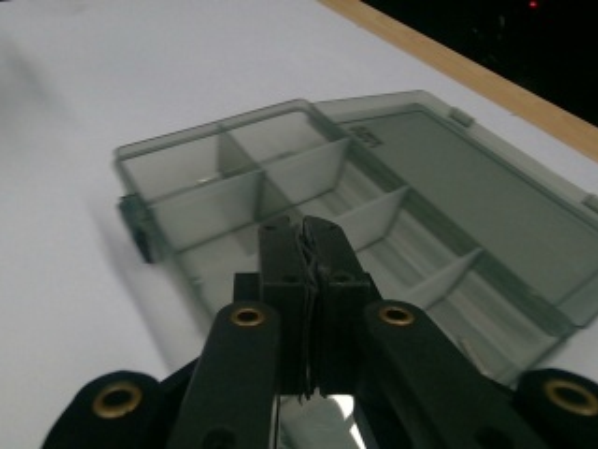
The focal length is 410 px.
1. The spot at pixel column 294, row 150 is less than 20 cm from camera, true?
no
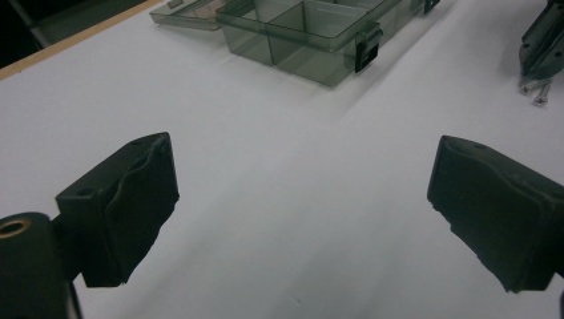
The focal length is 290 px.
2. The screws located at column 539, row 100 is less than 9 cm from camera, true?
no
